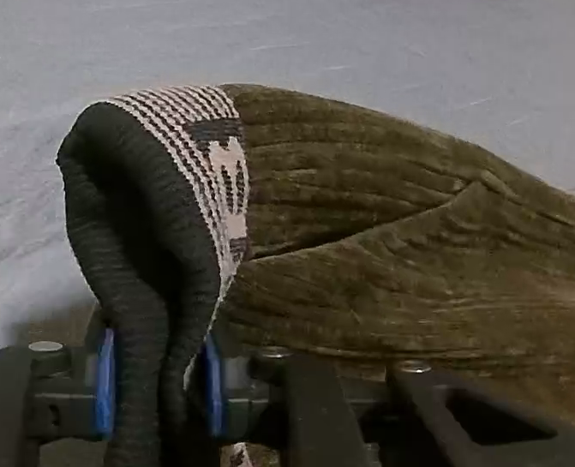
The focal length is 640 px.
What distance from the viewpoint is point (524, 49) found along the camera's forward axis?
25.52 inches

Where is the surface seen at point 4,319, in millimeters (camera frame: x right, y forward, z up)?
(-108, 230, -35)

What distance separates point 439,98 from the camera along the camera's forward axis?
1.609 ft

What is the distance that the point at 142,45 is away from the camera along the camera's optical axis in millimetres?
376

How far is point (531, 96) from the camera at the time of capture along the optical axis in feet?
1.88

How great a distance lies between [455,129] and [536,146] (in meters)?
0.09

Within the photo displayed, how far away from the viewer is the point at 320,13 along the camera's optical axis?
19.75 inches

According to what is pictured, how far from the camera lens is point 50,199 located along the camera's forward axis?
0.900 ft

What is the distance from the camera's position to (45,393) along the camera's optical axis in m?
0.10

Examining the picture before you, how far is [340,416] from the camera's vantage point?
0.09 meters

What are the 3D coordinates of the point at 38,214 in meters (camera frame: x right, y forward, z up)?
(-0.109, 0.267, 0.007)

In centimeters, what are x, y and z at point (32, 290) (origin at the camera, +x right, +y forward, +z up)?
(-10.2, 24.3, -2.4)

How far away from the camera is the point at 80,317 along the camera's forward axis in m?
0.24

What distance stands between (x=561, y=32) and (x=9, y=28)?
2.248ft
